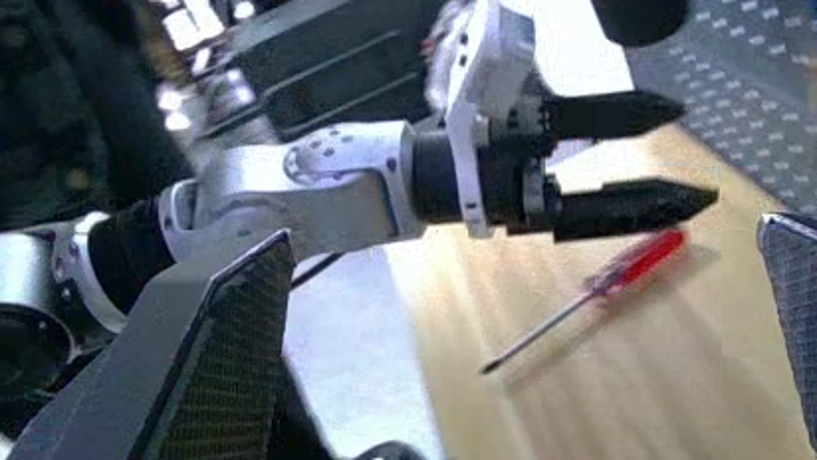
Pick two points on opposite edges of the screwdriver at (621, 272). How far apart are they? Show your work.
True size ≈ 15.0 cm
Opposite edges: (510, 347), (683, 231)
Apparent size = sqrt((683 - 510)^2 + (347 - 231)^2) = 208 px
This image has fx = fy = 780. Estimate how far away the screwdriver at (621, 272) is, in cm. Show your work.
Distance from the camera = focal length * true size / apparent size = 780 * 15.0 / 208 = 56.2 cm
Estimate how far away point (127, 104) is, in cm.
81.1
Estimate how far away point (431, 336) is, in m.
0.611
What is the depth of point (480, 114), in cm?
37.6
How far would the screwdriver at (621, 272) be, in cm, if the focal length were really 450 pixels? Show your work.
Distance from the camera = focal length * true size / apparent size = 450 * 15.0 / 208 = 32.5 cm
